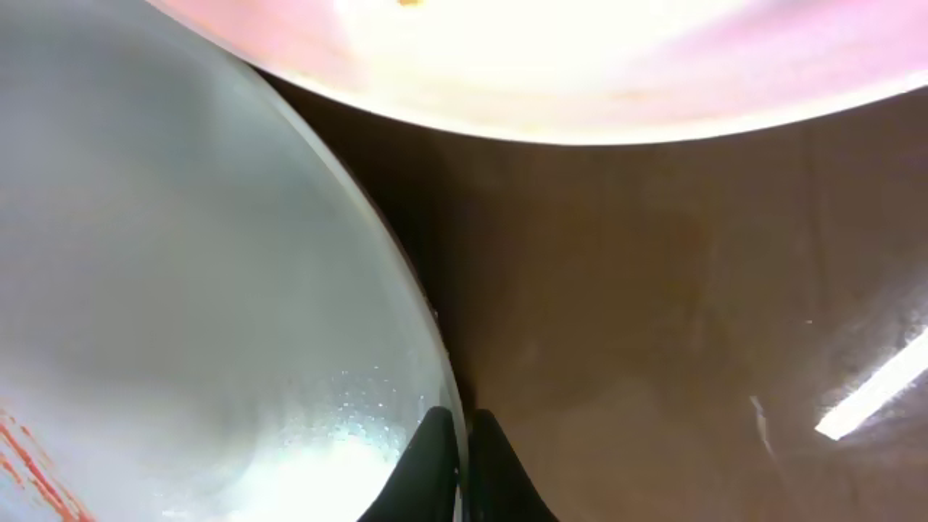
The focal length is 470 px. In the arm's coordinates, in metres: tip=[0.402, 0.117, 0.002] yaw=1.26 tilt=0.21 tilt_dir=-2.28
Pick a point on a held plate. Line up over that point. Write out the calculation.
Held plate: at (190, 290)
Going straight down, the gripper lands at: (467, 403)
Gap right in the image: about -0.064 m
Gap up in the image: about 0.022 m
Image right, in the arm's axes = (cos(yaw), sin(yaw)) = (cos(1.26), sin(1.26)) = (0.306, 0.952)
Image up, in the arm's axes = (-sin(yaw), cos(yaw)) = (-0.952, 0.306)
Move = gap right * image right + gap up * image up = -0.064 * (0.306, 0.952) + 0.022 * (-0.952, 0.306) = (-0.041, -0.054) m
Target = tip + move = (0.402, 0.117) + (-0.041, -0.054) = (0.361, 0.063) m
Distance to move = sqrt((-0.041)^2 + (-0.054)^2) = 0.068 m
Lined up already (within 0.02 m)? 0.068 >= 0.02, so no
